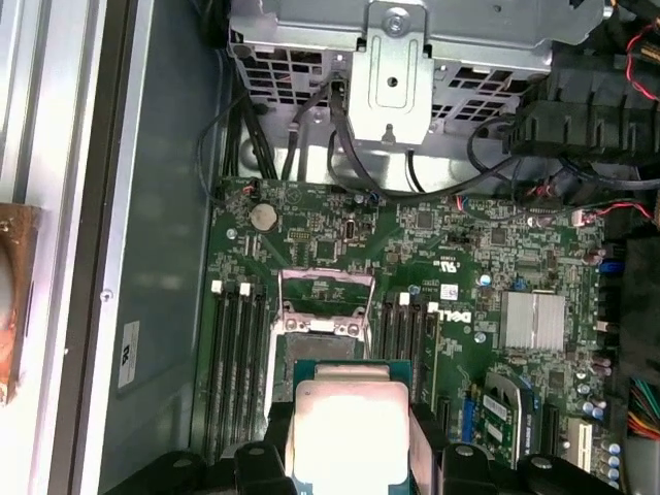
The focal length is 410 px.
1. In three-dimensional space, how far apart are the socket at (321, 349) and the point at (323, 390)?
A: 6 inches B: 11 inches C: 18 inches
A
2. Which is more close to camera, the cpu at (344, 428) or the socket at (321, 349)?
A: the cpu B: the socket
A
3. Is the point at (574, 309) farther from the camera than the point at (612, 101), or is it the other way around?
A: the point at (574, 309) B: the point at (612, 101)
A
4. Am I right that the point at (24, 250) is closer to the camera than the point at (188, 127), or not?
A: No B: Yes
A
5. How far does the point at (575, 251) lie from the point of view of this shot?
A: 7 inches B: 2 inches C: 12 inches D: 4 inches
C
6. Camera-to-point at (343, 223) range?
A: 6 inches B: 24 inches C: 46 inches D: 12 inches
D
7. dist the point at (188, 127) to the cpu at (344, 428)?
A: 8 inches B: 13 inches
A
